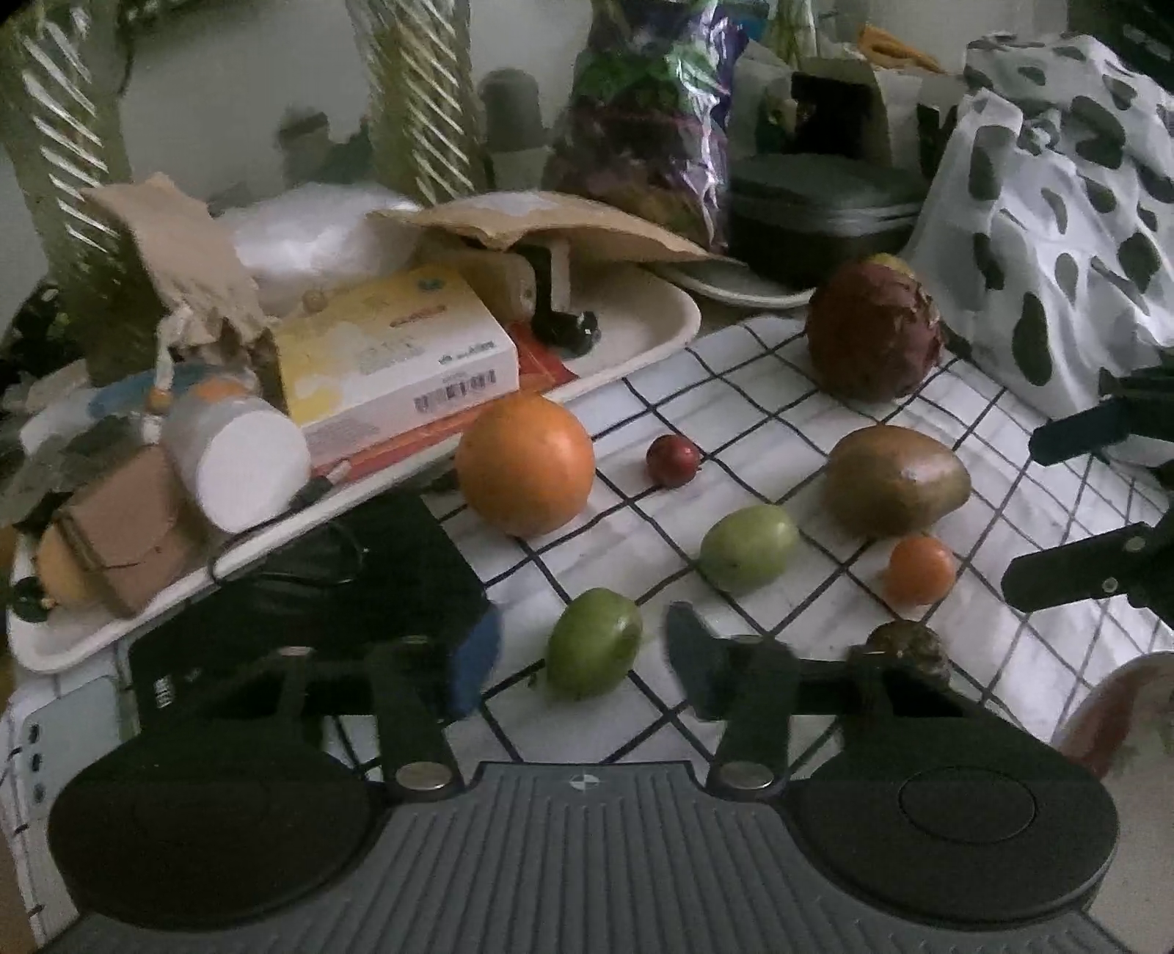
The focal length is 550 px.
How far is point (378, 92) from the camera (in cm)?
26.3
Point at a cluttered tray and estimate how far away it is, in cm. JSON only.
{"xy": [650, 319], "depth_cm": 30.9}
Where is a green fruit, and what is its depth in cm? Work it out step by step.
Pixel: (593, 647)
Opposite edges: (568, 696), (619, 594)
Size in pixels = √((619 − 568)² + (696 − 594)²) = 114 px
Physical size ≈ 3.6 cm
Depth = focal length × physical size / size in pixels = 550 × 3.6 / 114 = 17.4 cm
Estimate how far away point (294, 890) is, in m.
0.04
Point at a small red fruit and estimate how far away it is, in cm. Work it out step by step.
Pixel: (674, 459)
Opposite edges: (660, 486), (684, 437)
Size in pixels = √((684 − 660)² + (486 − 437)²) = 55 px
Physical size ≈ 2.3 cm
Depth = focal length × physical size / size in pixels = 550 × 2.3 / 55 = 23.0 cm
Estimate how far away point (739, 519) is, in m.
0.18
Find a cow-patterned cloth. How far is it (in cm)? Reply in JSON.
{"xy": [1033, 312], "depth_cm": 25.8}
